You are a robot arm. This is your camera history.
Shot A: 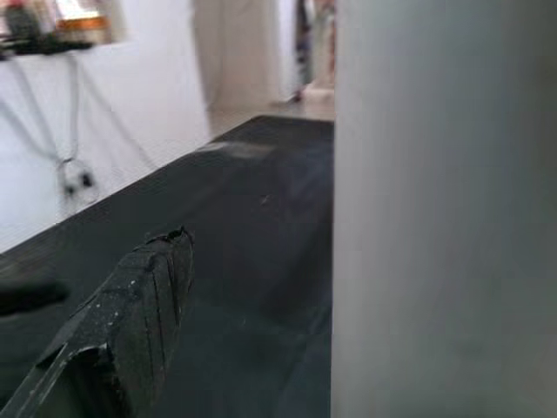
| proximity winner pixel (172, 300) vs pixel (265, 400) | pixel (172, 300) |
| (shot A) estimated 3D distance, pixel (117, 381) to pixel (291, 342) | 25cm |
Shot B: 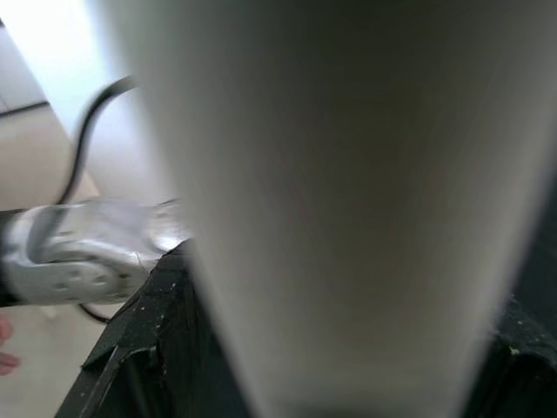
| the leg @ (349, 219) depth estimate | 5cm |
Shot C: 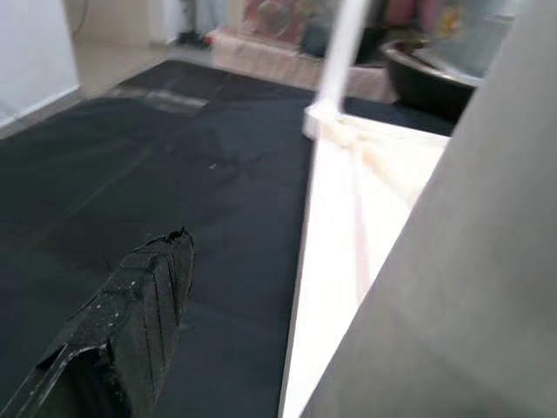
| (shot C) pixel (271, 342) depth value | 26cm |
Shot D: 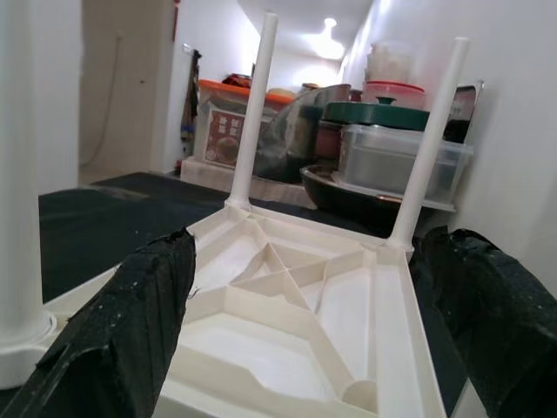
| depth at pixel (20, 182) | 23cm |
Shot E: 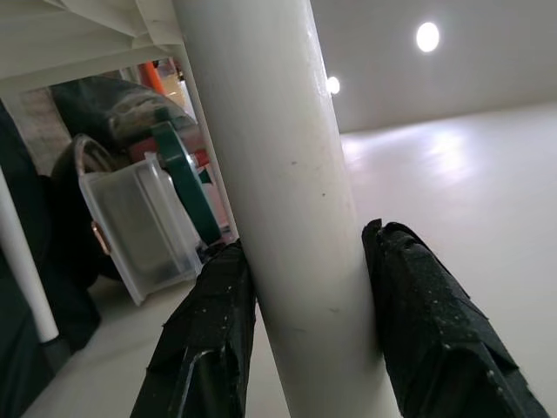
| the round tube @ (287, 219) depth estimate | 8cm |
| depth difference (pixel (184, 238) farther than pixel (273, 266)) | 73cm |
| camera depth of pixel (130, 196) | 78cm |
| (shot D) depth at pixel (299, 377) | 30cm |
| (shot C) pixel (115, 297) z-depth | 7cm |
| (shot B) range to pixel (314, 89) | 5cm |
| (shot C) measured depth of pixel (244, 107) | 59cm |
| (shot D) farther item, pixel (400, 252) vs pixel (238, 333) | pixel (400, 252) |
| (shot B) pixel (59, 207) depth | 19cm |
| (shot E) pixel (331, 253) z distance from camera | 8cm |
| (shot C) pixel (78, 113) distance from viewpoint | 48cm |
